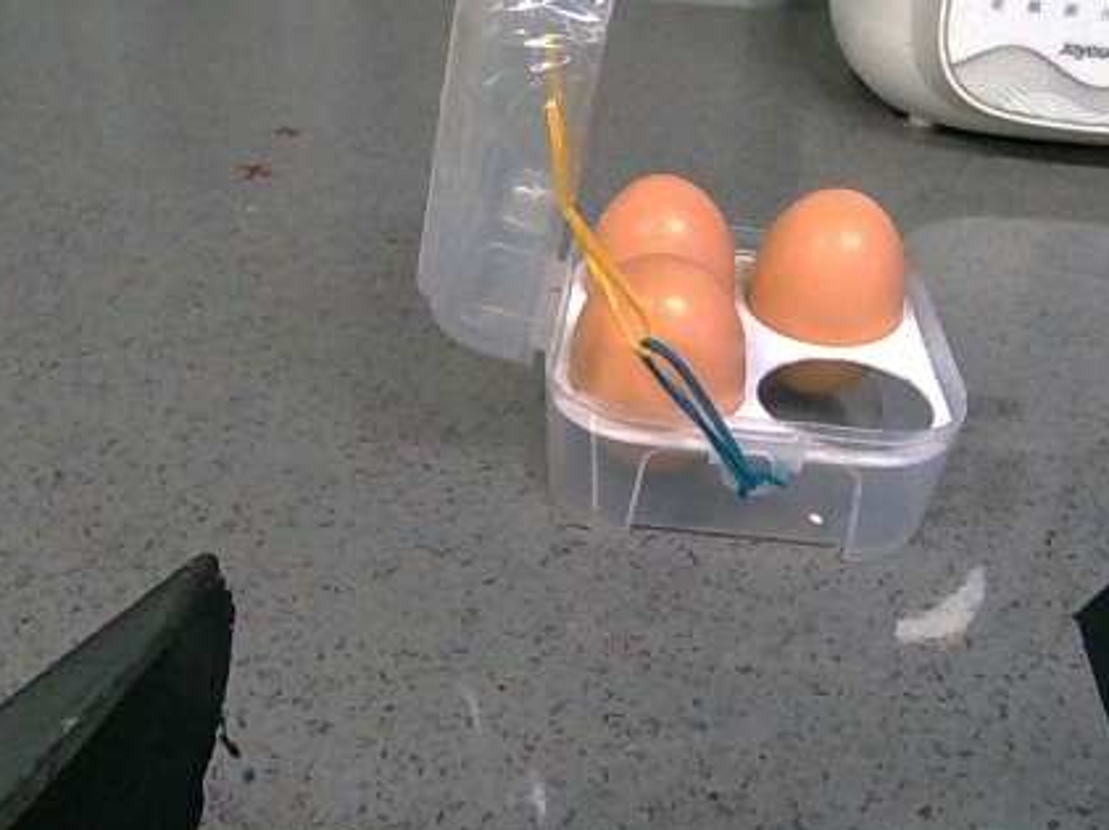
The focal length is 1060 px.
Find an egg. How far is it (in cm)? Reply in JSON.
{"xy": [662, 214], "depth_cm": 26.8}
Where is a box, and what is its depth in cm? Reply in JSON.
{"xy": [857, 457], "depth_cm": 23.1}
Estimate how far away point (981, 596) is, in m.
0.241
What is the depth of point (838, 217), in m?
0.272
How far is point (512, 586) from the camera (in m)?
0.236
